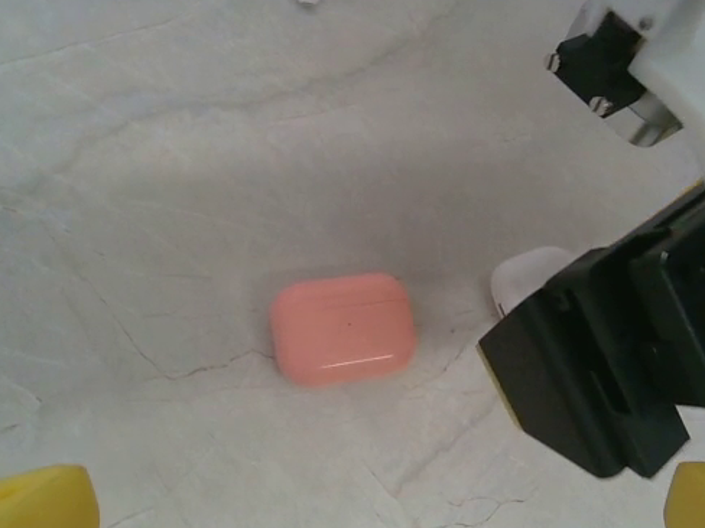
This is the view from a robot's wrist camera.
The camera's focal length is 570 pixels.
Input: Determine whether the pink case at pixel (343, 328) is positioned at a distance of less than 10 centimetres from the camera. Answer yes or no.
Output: No
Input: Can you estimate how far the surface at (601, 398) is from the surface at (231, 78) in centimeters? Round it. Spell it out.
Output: Twenty-two centimetres
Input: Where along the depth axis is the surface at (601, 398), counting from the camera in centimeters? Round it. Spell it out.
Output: Sixteen centimetres
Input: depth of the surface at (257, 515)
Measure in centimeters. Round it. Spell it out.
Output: Twenty-two centimetres
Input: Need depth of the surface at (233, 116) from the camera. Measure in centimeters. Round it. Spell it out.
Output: Twenty-seven centimetres
